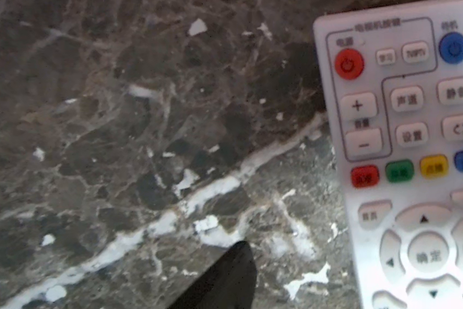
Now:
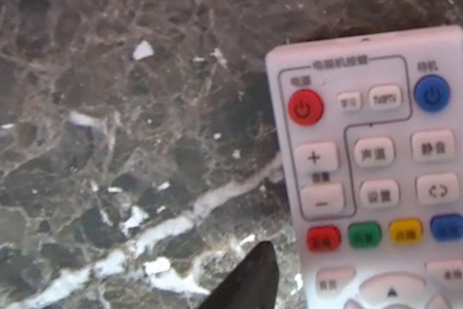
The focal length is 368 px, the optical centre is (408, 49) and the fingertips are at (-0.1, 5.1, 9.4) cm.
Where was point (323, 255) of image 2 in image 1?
[365, 191]
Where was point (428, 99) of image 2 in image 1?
[451, 52]
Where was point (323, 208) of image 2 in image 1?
[365, 149]
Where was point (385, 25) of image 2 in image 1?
out of view
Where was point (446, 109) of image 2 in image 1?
out of view
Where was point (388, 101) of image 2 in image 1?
[418, 55]
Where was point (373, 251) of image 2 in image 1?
[407, 184]
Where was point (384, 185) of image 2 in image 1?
[416, 127]
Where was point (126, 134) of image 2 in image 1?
[181, 103]
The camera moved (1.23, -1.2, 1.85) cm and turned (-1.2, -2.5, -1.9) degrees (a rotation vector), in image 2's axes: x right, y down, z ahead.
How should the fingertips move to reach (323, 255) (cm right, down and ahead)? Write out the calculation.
In image 1: (365, 191)
Lens distortion: small
Without the rotation = (365, 191) rotated by (1.2, 2.5, 1.9) degrees = (377, 180)
Parallax in y = 180 - 255 = -75 px
Pixels from centre = 180 - 49 = 131 px
Depth = (focal length · move down - pixels from centre · move ahead) / parallax = (368 · (-1.2) - 131 · 1.85) / (-75) = (-441.6 - 242.35) / (-75) = -683.95 / (-75) = 9.1 cm
Right of the camera ≈ -2.1 cm
Down from the camera ≈ 4.8 cm
Offset = (right, down, depth) - fingertips = (-2.1, 4.8, 9.1) - (-0.1, 5.1, 9.4) = (-2.0, -0.3, -0.3) cm
Between the fingers? maybe
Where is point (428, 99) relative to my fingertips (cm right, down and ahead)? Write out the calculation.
In image 1: (451, 52)
Lens distortion: small
Without the rotation = (451, 52) rotated by (1.2, 2.5, 1.9) degrees = (467, 46)
Parallax in y = 46 - 99 = -53 px
Pixels from centre = 46 - 49 = -3 px
Depth = (focal length · move down - pixels from centre · move ahead) / parallax = (368 · (-1.2) - (-3) · 1.85) / (-53) = (-441.6 - (-5.55)) / (-53) = -436.05 / (-53) = 8.2 cm
Right of the camera = (x - centre x) · depth / focal length = (428 - 408) · 8.2 / 368 = 0.4 cm
Down from the camera = (y - centre y) · depth / focal length = (99 - 49) · 8.2 / 368 = 1.1 cm
Offset = (right, down, depth) - fingertips = (0.4, 1.1, 8.2) - (-0.1, 5.1, 9.4) = (0.5, -4.0, -1.2) cm
Between the fingers? no
